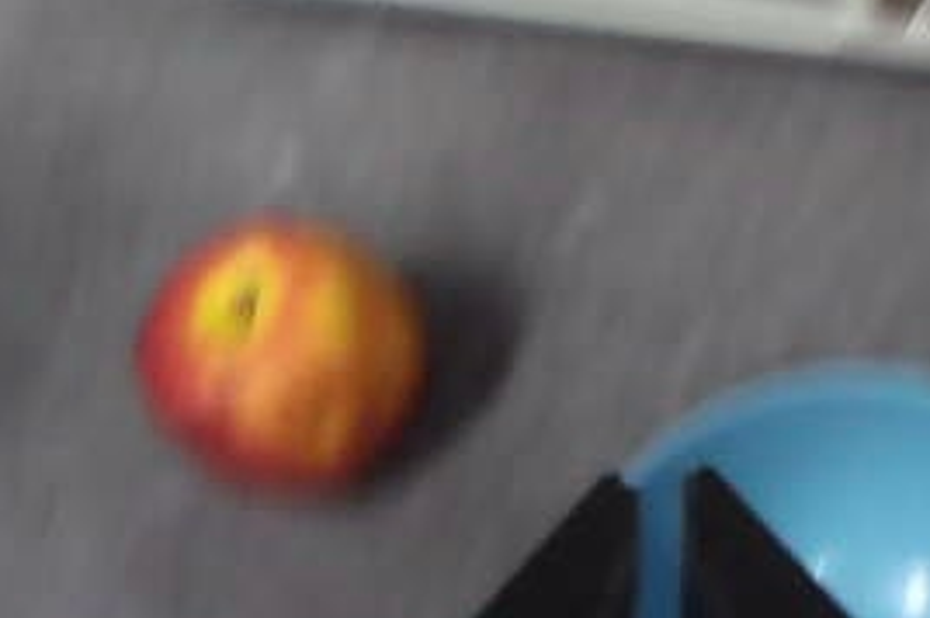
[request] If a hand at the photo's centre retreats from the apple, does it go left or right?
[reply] right
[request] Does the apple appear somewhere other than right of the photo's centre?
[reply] yes
